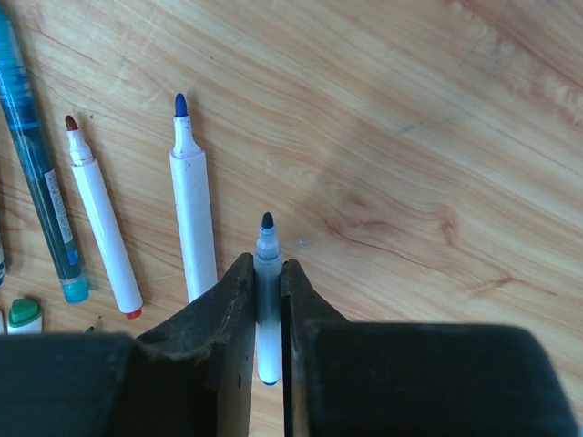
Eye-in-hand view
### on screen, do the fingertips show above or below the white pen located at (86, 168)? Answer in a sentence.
The fingertips appear below the white pen located at (86, 168) in the camera image.

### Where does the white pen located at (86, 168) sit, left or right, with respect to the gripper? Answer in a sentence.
The white pen located at (86, 168) is positioned to the gripper's left.

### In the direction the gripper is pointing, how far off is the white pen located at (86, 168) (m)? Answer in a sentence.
Only counting the approach direction, the white pen located at (86, 168) is forward of the fingertip plane by 0.020 m.

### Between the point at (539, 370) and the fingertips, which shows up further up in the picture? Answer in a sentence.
In the picture, the fingertips appear further up.

